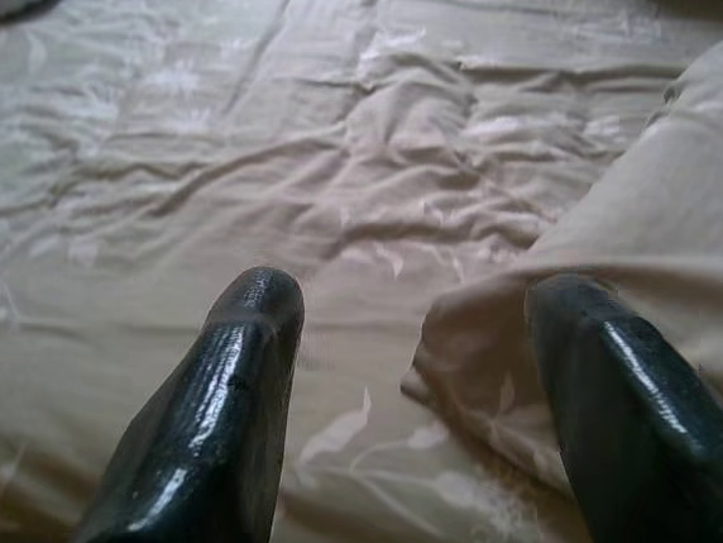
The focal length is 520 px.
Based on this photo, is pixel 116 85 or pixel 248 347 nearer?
pixel 248 347

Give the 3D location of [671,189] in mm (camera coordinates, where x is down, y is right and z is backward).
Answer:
(-62, 235, -379)

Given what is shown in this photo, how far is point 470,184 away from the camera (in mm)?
544

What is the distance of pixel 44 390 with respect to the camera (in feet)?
1.29

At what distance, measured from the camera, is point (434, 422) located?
37.1 cm

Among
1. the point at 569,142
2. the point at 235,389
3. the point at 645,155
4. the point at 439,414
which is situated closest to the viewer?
the point at 235,389

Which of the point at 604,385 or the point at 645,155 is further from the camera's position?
the point at 645,155

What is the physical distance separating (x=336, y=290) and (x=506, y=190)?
218 millimetres

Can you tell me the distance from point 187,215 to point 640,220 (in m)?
0.40

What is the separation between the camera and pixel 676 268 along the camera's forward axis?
1.023 feet

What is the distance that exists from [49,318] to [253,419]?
0.45m

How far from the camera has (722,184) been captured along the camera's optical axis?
378 millimetres

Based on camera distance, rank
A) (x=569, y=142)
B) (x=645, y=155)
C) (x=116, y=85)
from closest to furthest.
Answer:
(x=645, y=155) < (x=569, y=142) < (x=116, y=85)

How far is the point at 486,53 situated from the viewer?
72.0 centimetres

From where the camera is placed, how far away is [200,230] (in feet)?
1.65

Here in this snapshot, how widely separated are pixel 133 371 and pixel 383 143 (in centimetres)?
35.4

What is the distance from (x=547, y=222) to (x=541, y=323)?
0.44 meters

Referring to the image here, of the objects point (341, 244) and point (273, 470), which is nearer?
point (273, 470)

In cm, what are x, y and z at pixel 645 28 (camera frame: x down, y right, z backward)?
(-37.2, 43.4, -76.3)

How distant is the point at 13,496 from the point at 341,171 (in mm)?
396

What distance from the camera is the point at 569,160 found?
22.61 inches

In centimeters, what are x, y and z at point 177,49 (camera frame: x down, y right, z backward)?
(-31.4, -26.1, -73.0)

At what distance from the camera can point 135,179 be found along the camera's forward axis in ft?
1.80
